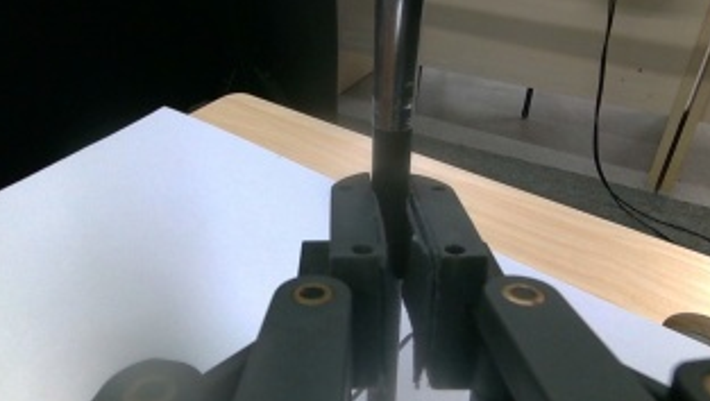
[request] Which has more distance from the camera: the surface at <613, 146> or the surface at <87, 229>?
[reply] the surface at <613, 146>
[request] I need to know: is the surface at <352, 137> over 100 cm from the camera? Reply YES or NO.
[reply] NO
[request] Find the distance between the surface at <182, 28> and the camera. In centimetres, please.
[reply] 94.4 cm
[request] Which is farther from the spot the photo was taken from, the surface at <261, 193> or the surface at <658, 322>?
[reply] the surface at <261, 193>
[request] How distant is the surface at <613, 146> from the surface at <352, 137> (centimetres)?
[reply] 136.1 cm
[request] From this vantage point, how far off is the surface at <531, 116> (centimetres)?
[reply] 176.6 cm
